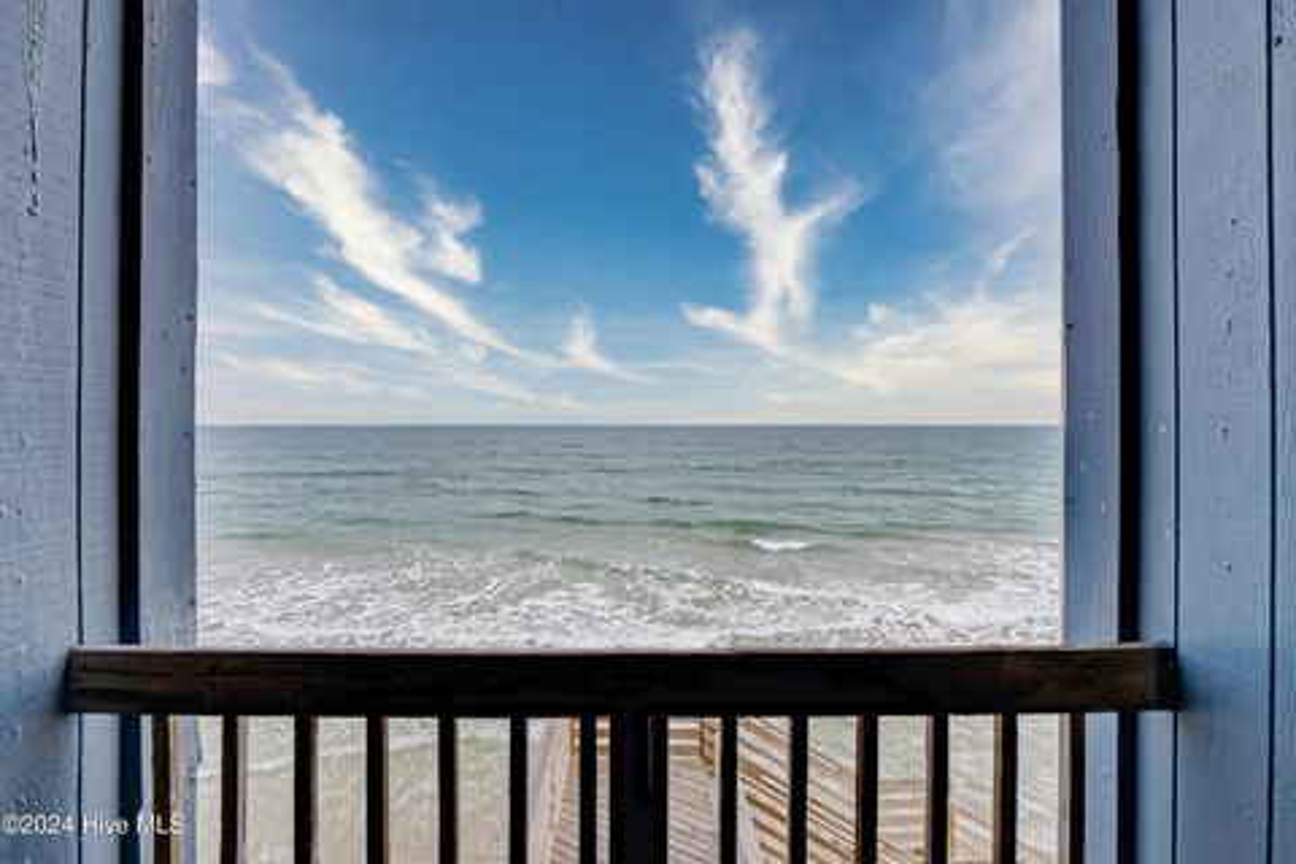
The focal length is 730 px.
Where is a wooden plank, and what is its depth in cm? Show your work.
Position in the image: (619, 679)
Edge pixels: (68, 679), (1170, 679)
Apparent size = 1170 - 68 = 1102 px
True size ≈ 200.0 cm
Depth = focal length × true size / apparent size = 730 × 200.0 / 1102 = 132.5 cm
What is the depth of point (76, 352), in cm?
131.2
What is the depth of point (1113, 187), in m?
1.37
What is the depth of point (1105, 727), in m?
1.37
